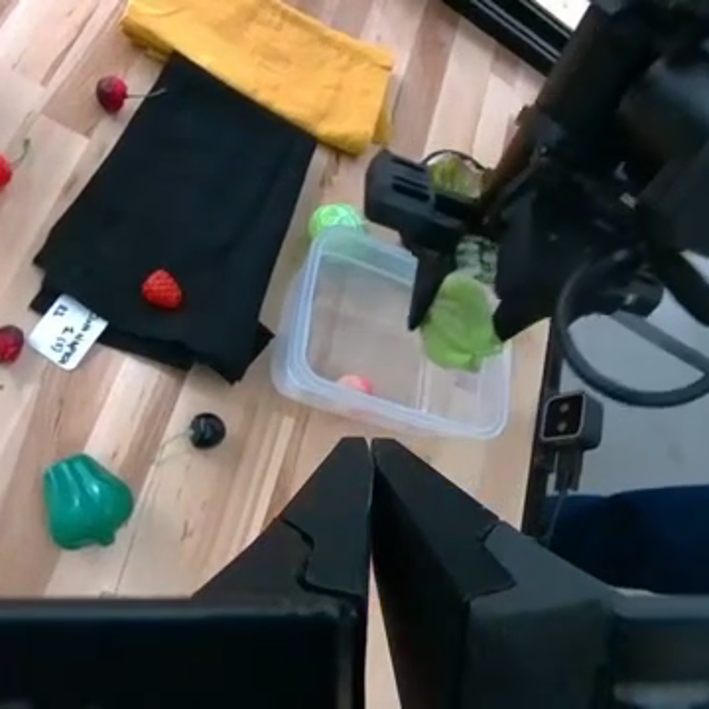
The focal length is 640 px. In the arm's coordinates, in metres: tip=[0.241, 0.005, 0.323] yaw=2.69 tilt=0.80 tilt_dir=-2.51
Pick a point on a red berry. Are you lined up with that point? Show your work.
Red berry: at (162, 292)
Going straight down, the gripper lands at: (102, 550)
Gap right in the picture ≈ 0.018 m
Gap up in the picture ≈ 0.172 m
Picture right, in the arm's axes = (cos(yaw), sin(yaw)) = (cos(2.69), sin(2.69)) = (-0.900, 0.436)
Picture up, in the arm's axes = (-sin(yaw), cos(yaw)) = (-0.436, -0.900)
Move = gap right · picture right + gap up · picture up = 0.018 · (-0.900, 0.436) + 0.172 · (-0.436, -0.900) = (-0.091, -0.147) m
Goal = tip + move = (0.241, 0.005) + (-0.091, -0.147) = (0.150, -0.142) m
Length of the move = √((-0.091)² + (-0.147)²) = 0.173 m
Lined up (within 0.02 m)? 0.173 ≥ 0.02, so no
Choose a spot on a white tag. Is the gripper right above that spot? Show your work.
White tag: at (65, 333)
Going straight down, the gripper lands at: (102, 550)
Gap right in the picture ≈ -0.040 m
Gap up in the picture ≈ 0.137 m
Picture right, in the arm's axes = (cos(yaw), sin(yaw)) = (cos(2.69), sin(2.69)) = (-0.900, 0.436)
Picture up, in the arm's axes = (-sin(yaw), cos(yaw)) = (-0.436, -0.900)
Move = gap right · picture right + gap up · picture up = -0.040 · (-0.900, 0.436) + 0.137 · (-0.436, -0.900) = (-0.024, -0.141) m
Goal = tip + move = (0.241, 0.005) + (-0.024, -0.141) = (0.217, -0.136) m
Length of the move = √((-0.024)² + (-0.141)²) = 0.143 m
Lined up (within 0.02 m)? 0.143 ≥ 0.02, so no
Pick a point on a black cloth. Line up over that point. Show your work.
Black cloth: at (184, 207)
Going straight down, the gripper lands at: (102, 550)
Gap right in the picture ≈ 0.030 m
Gap up in the picture ≈ 0.250 m
Picture right, in the arm's axes = (cos(yaw), sin(yaw)) = (cos(2.69), sin(2.69)) = (-0.900, 0.436)
Picture up, in the arm's axes = (-sin(yaw), cos(yaw)) = (-0.436, -0.900)
Move = gap right · picture right + gap up · picture up = 0.030 · (-0.900, 0.436) + 0.250 · (-0.436, -0.900) = (-0.136, -0.212) m
Goal = tip + move = (0.241, 0.005) + (-0.136, -0.212) = (0.105, -0.207) m
Length of the move = √((-0.136)² + (-0.212)²) = 0.252 m
Lined up to begin with (within 0.02 m)? 0.252 ≥ 0.02, so no
